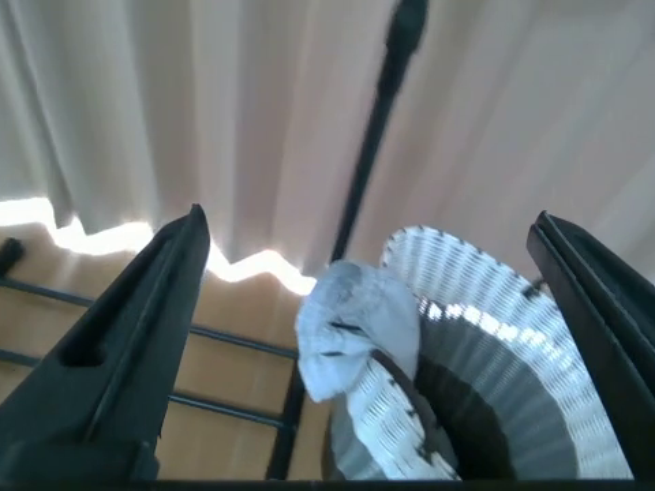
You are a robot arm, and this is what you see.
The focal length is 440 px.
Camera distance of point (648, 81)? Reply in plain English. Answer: Point (648, 81) appears at a camera distance of 76.7 centimetres.
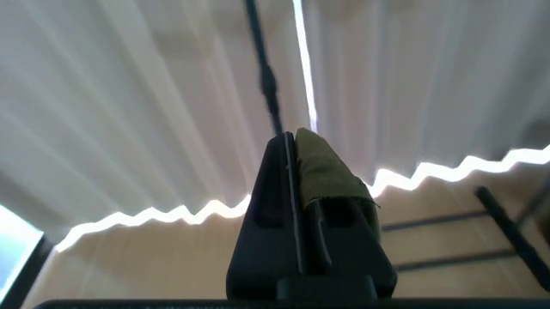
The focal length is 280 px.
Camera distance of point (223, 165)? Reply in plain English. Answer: Point (223, 165) appears at a camera distance of 111.2 centimetres.
